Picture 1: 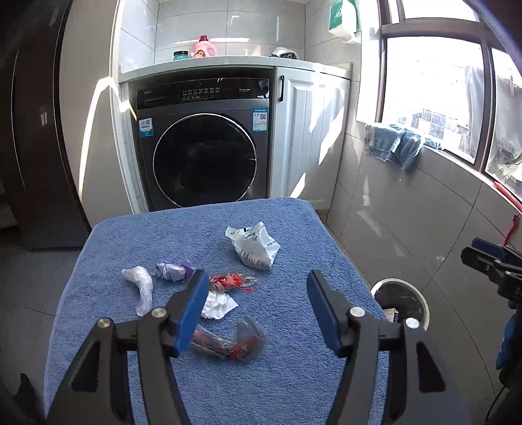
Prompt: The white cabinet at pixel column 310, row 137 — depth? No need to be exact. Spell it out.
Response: ninety-three centimetres

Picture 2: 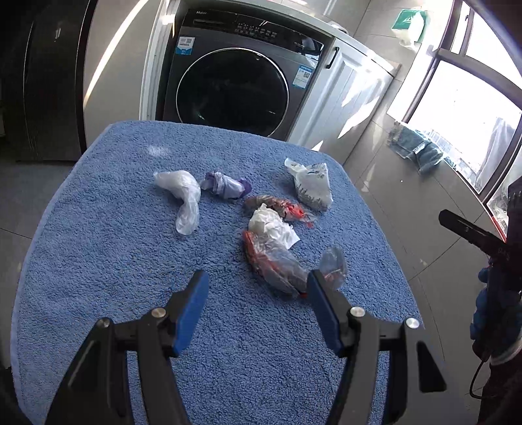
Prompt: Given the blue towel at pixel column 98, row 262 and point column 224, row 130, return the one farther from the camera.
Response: point column 224, row 130

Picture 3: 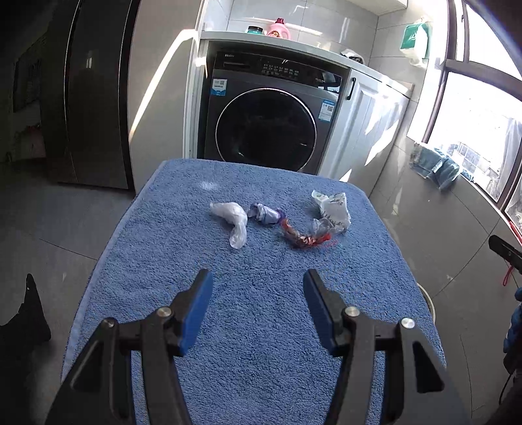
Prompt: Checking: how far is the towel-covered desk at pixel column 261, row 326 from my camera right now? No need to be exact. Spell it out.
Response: twenty-two centimetres

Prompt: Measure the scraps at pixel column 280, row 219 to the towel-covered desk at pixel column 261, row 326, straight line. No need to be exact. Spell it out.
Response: twenty centimetres

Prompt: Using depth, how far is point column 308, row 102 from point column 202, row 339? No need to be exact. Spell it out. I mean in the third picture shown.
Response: ninety-four centimetres

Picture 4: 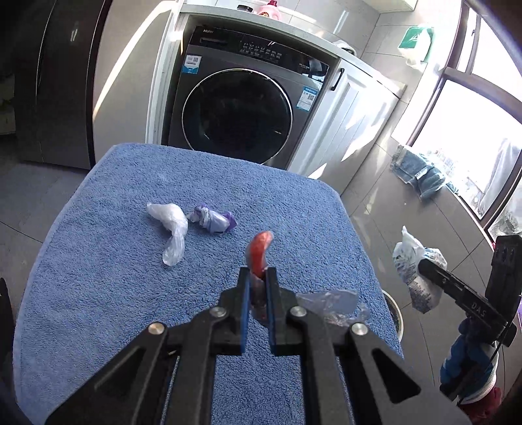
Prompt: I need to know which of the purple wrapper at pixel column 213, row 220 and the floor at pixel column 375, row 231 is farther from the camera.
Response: the floor

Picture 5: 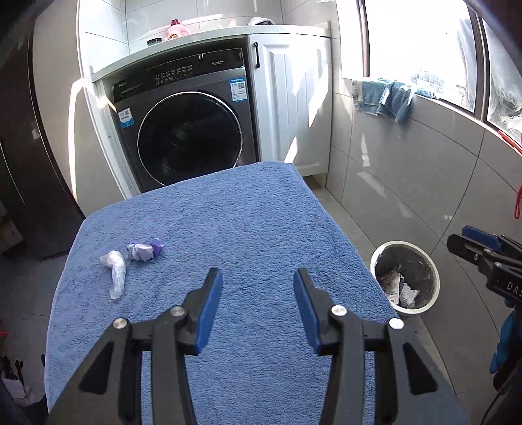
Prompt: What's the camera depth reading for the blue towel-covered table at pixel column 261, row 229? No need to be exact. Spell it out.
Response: thirty-three centimetres

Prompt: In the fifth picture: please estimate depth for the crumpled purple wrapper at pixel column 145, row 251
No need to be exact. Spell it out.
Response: twenty-eight centimetres

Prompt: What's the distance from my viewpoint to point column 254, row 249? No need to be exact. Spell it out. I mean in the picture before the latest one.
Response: twelve centimetres

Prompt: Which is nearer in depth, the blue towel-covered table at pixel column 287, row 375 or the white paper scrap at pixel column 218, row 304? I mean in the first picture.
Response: the blue towel-covered table

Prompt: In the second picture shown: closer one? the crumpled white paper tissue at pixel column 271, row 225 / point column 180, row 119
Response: the crumpled white paper tissue at pixel column 271, row 225

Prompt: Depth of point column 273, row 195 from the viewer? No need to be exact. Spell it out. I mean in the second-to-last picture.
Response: forty-one centimetres

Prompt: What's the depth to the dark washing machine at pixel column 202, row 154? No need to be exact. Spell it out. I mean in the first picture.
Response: eighty-two centimetres

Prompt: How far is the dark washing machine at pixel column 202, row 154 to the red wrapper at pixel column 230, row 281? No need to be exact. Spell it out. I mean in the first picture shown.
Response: sixty-eight centimetres

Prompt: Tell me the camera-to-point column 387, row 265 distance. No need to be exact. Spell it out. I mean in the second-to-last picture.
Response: seventy-five centimetres

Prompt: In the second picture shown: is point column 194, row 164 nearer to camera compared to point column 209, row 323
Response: no

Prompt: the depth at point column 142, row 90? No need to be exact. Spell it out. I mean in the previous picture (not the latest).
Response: fifty-eight centimetres

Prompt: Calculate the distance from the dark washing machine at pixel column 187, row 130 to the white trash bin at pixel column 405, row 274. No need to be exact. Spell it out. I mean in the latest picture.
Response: one hundred one centimetres

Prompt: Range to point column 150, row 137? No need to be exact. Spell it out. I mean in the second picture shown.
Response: thirty-three centimetres

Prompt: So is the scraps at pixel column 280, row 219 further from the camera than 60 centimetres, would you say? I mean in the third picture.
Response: no

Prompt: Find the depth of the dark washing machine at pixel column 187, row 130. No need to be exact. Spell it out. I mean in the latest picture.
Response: seventy-six centimetres

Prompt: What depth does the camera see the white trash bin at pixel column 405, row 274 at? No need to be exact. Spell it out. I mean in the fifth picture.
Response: fifty-three centimetres

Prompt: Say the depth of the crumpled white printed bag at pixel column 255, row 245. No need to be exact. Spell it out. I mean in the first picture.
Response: thirty-three centimetres

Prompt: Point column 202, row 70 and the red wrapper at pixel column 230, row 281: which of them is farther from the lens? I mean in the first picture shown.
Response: point column 202, row 70

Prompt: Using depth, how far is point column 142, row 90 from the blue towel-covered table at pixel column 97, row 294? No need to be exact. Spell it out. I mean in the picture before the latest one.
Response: seventy-eight centimetres

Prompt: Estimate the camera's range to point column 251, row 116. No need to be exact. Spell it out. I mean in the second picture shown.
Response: seventy-nine centimetres

